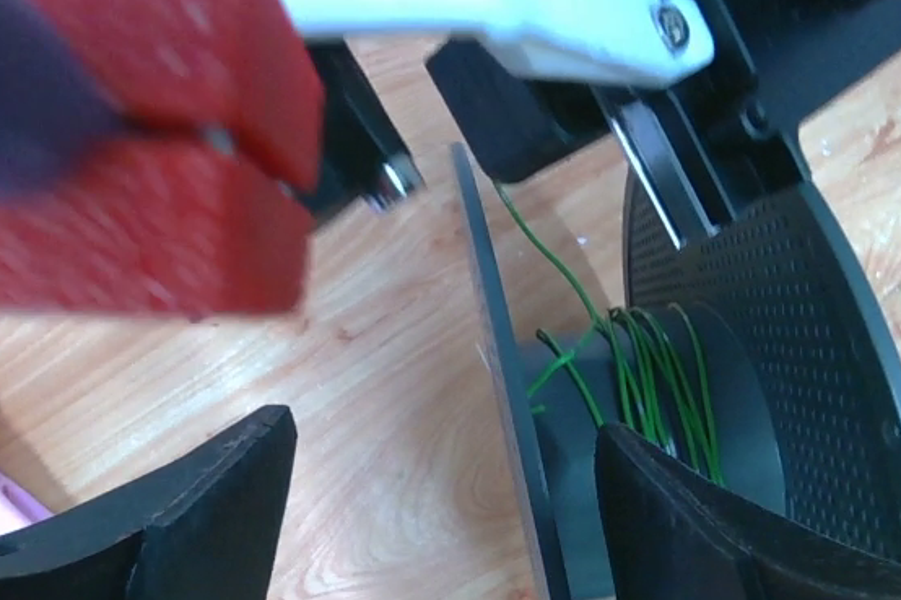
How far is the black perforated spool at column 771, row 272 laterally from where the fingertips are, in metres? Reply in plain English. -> The left/right displacement of the black perforated spool at column 771, row 272 relative to the tool tip is 0.072 m to the right.
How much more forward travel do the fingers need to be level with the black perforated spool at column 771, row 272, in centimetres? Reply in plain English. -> The gripper's remaining advance to be level with the black perforated spool at column 771, row 272 is 3.1 cm.
